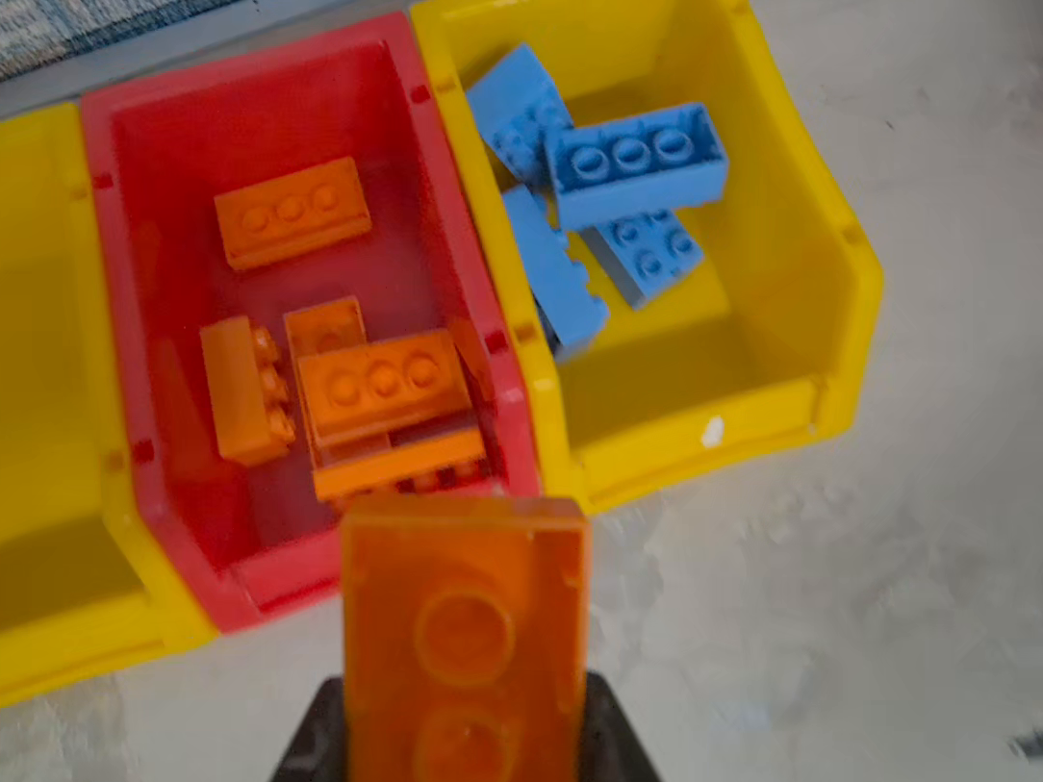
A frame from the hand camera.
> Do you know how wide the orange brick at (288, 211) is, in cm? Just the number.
3.4
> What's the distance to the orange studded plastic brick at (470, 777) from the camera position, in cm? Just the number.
7.8
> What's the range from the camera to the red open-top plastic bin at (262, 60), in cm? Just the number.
23.2
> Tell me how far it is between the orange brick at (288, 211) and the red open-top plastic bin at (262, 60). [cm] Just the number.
6.6
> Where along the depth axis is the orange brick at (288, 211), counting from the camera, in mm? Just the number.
283
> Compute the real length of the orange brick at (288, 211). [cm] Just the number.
6.3
